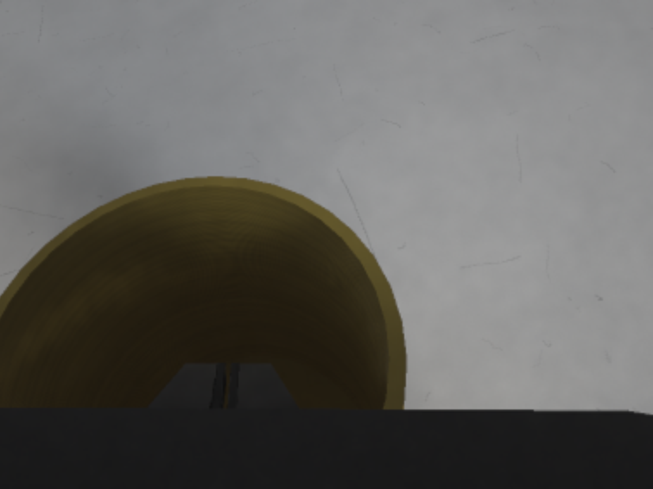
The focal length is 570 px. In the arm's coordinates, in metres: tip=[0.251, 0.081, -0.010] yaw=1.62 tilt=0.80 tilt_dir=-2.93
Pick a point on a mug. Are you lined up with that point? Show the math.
Mug: at (194, 304)
Going straight down, the gripper lands at: (274, 472)
Error right in the picture ≈ -0.018 m
Error up in the picture ≈ 0.037 m
Picture right, in the arm's axes = (cos(yaw), sin(yaw)) = (cos(1.62), sin(1.62)) = (-0.049, 0.999)
Picture up, in the arm's axes = (-sin(yaw), cos(yaw)) = (-0.999, -0.049)
Move = error right × picture right + error up × picture up = -0.018 × (-0.049, 0.999) + 0.037 × (-0.999, -0.049) = (-0.036, -0.020) m
Goal = tip + move = (0.251, 0.081) + (-0.036, -0.020) = (0.215, 0.061) m
Distance to move = √((-0.036)² + (-0.020)²) = 0.041 m
Lined up (within 0.02 m)? 0.041 ≥ 0.02, so no
